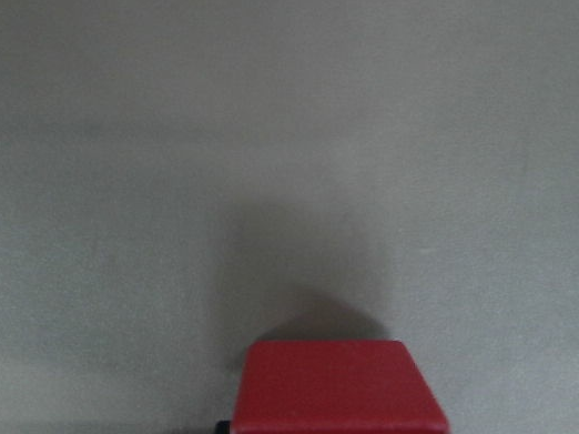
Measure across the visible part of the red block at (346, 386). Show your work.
True size ≈ 4.8 cm
Endpoints: (240, 386), (428, 386)
Size in pixels = 428 - 240 = 188 px
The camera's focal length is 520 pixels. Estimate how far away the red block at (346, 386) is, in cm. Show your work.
Distance = focal length * true size / size in pixels = 520 * 4.8 / 188 = 13.3 cm
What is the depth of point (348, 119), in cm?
16.1
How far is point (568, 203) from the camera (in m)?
0.169
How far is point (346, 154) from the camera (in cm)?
16.2
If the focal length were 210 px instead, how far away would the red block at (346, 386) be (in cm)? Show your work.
Distance = focal length * true size / size in pixels = 210 * 4.8 / 188 = 5.4 cm
